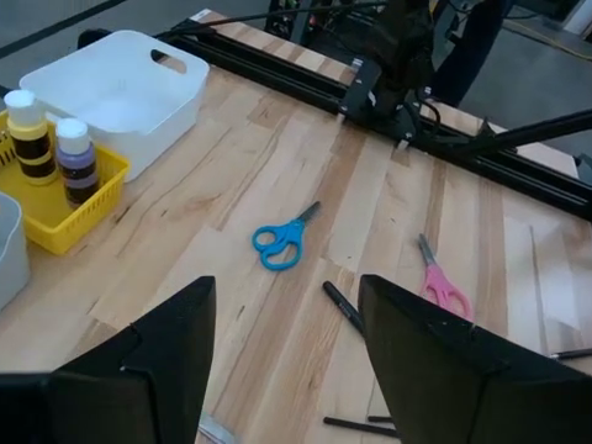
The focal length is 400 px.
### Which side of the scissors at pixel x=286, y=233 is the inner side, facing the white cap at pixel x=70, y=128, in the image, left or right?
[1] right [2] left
2

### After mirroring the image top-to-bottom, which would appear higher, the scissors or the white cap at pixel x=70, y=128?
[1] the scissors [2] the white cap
1

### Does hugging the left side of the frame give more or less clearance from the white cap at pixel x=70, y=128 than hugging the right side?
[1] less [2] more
1

